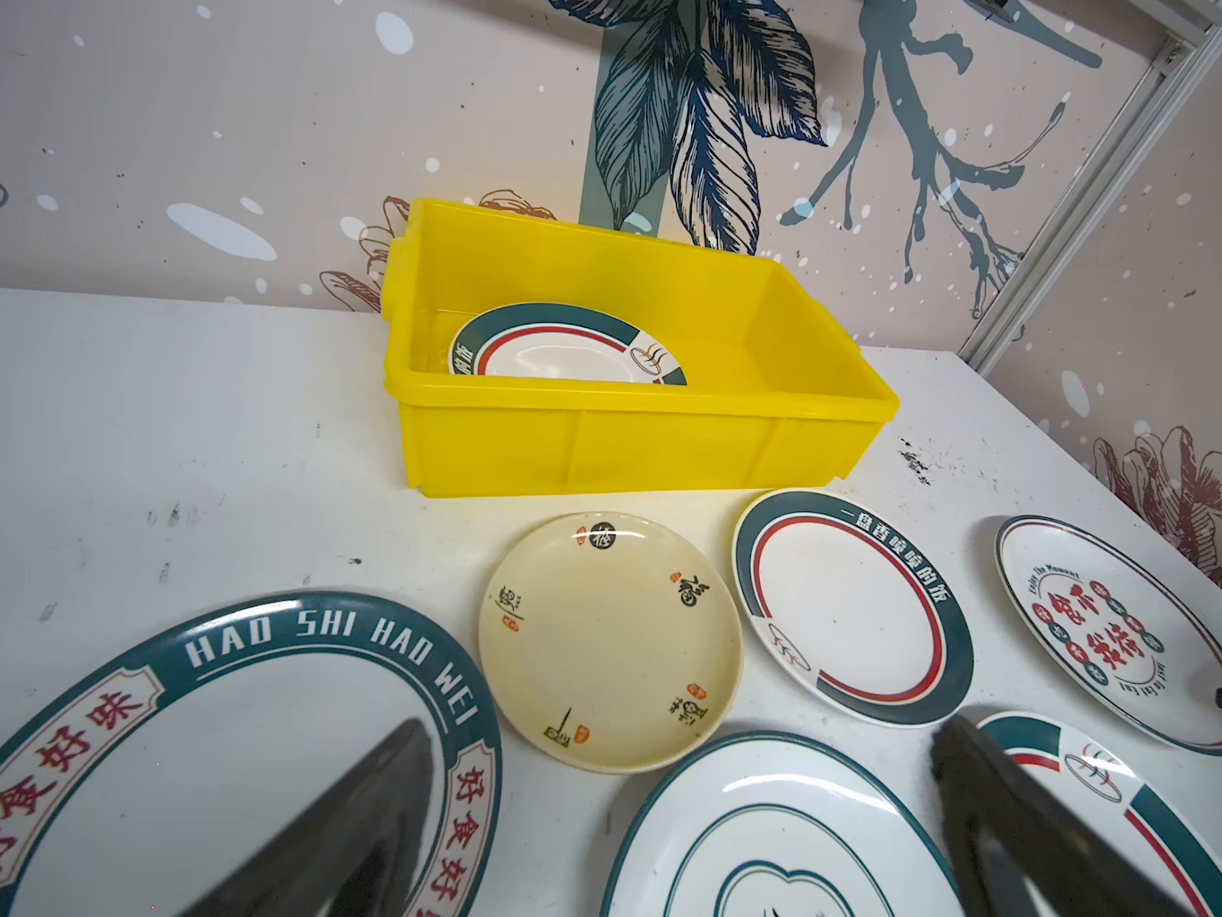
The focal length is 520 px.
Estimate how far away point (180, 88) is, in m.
0.350
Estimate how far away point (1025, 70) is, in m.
0.565
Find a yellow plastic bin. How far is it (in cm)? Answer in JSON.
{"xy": [783, 406], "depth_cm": 36.6}
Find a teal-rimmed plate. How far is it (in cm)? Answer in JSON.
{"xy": [767, 829], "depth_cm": 25.3}
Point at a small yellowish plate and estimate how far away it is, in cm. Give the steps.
Pixel: (609, 619)
Opposite edges: (479, 643), (741, 643)
Size in pixels = 741 - 479 = 262 px
True size: about 14.9 cm
Distance from the camera = focal length * true size / size in pixels = 520 * 14.9 / 262 = 29.6 cm
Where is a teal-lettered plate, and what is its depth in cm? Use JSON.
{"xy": [187, 750], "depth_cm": 21.2}
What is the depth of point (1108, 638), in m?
0.434
